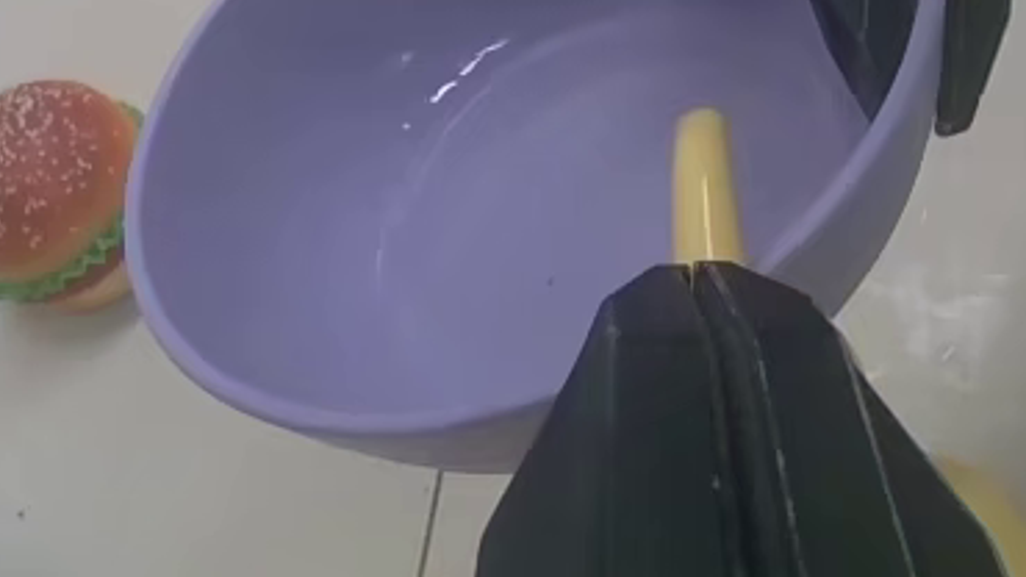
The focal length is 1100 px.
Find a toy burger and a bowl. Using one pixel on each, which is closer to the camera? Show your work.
Toy burger: at (34, 190), depth ≈ 36.0 cm
Bowl: at (425, 201), depth ≈ 19.9 cm
Depths: 19.9 < 36.0
Closer to the camera: bowl
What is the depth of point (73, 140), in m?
0.367
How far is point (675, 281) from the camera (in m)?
0.084
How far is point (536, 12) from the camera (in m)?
0.207
